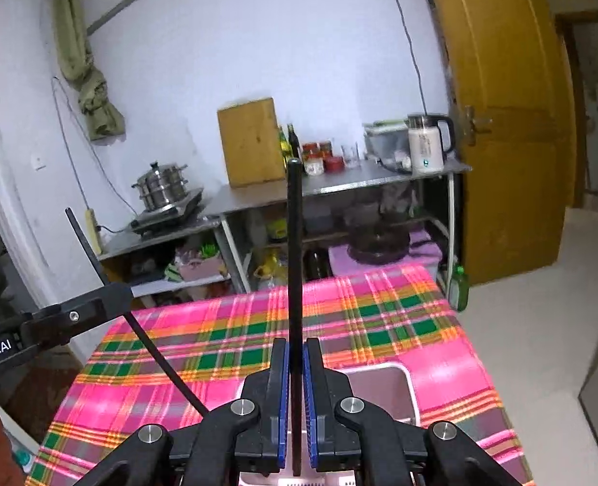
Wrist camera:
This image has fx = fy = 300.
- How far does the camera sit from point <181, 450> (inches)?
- About 2 in from the camera.
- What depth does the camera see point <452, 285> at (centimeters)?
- The depth is 135 cm.
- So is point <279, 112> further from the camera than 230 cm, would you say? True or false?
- false
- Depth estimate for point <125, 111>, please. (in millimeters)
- Looks like 1434 mm.
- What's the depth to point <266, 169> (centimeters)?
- The depth is 154 cm.
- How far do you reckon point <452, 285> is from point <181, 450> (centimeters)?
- About 153 cm apart.
